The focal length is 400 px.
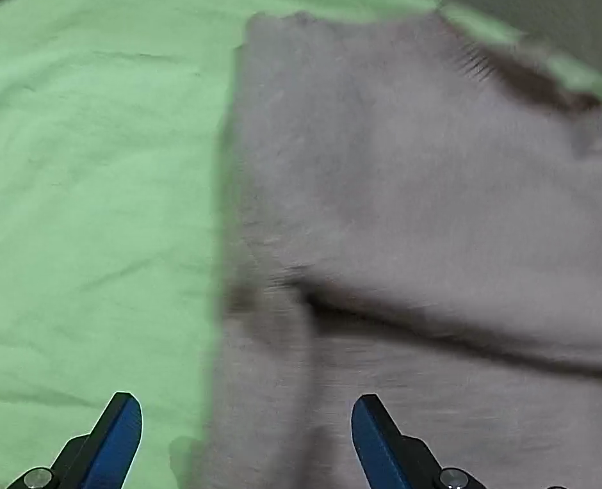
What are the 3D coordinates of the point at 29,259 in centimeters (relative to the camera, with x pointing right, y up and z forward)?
(-12.2, -0.3, 14.9)

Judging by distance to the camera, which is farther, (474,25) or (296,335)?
(474,25)

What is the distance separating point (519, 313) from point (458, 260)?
0.037 meters

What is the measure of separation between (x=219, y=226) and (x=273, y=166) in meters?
0.037

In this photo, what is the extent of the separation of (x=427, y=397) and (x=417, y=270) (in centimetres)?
5.0

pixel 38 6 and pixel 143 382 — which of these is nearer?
pixel 143 382

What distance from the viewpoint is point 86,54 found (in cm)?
22.1

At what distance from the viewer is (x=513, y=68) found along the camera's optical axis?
0.233 metres

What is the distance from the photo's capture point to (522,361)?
0.508 feet

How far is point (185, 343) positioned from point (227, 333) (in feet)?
0.057

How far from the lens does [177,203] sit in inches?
7.01

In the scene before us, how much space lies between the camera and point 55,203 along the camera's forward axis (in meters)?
0.166

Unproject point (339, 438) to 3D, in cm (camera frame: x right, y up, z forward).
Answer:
(1.6, -6.9, 12.9)

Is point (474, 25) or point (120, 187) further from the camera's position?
point (474, 25)

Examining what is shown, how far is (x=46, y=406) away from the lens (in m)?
0.117

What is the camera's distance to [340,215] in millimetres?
162

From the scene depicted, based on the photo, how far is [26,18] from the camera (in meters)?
0.234

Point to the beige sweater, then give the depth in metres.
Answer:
(446, 200), 0.179 metres
